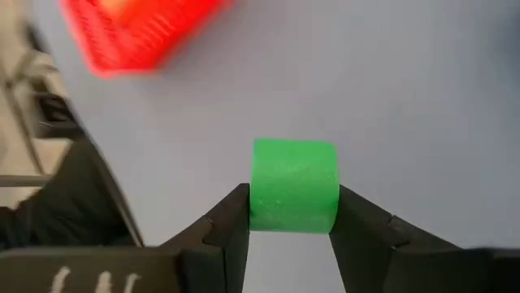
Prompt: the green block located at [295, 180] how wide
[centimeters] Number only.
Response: 3.0

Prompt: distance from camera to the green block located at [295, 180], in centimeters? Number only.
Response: 9.1

